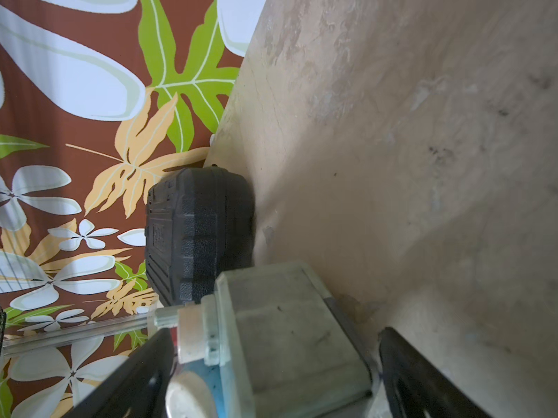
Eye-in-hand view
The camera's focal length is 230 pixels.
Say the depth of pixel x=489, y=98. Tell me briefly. About 9.3 centimeters from the camera.
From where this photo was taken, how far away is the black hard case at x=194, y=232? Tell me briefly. Close to 19.1 centimeters.
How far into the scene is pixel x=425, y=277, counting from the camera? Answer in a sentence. That's 10.9 centimeters.
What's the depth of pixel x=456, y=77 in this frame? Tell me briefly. Somewhere near 10.2 centimeters.
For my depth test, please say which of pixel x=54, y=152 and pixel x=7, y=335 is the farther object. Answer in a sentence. That's pixel x=7, y=335.
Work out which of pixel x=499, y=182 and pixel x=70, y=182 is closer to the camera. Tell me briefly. Going with pixel x=499, y=182.
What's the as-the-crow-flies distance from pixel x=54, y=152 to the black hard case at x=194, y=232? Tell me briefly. Around 25.1 centimeters, point to point.
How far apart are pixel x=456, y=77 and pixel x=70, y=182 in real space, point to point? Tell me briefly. Best guess: 43.7 centimeters.
